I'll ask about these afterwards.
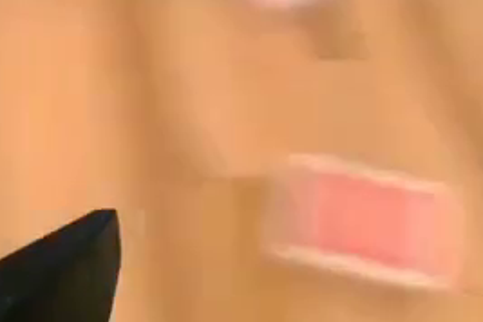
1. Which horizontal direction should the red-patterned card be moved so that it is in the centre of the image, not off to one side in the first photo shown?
Left
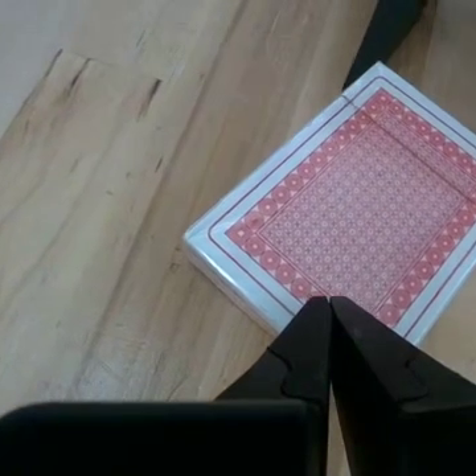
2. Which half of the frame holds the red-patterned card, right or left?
Right
